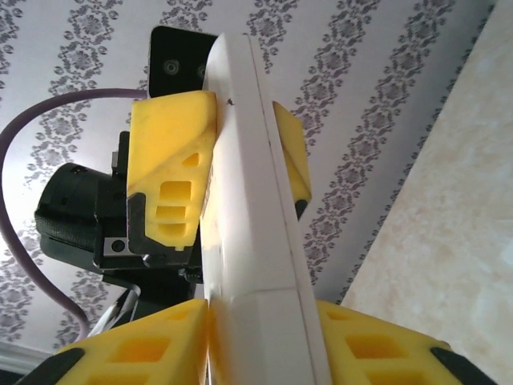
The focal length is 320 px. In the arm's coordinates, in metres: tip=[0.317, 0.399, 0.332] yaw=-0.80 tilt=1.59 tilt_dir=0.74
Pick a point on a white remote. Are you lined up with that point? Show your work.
White remote: pixel (248, 184)
Going straight down, the gripper lands: right of the image
Gap right in the image: about 0.037 m (measured parallel to the ground, though from here the point appears left of the landing spot)
Gap up in the image: about -0.001 m
Image right, in the arm's axes = (cos(yaw), sin(yaw)) = (cos(-0.80), sin(-0.80)) = (0.697, -0.717)
Image up, in the arm's axes = (-sin(yaw), cos(yaw)) = (0.717, 0.697)
Move = gap right * image right + gap up * image up = 0.037 * (0.697, -0.717) + (-0.001) * (0.717, 0.697) = (0.025, -0.027) m
New position = tip + move = (0.317, 0.399) + (0.025, -0.027) = (0.342, 0.372) m
Length of the move = sqrt(0.025^2 + (-0.027)^2) = 0.037 m
Lined up (within 0.02 m)? 0.037 >= 0.02, so no
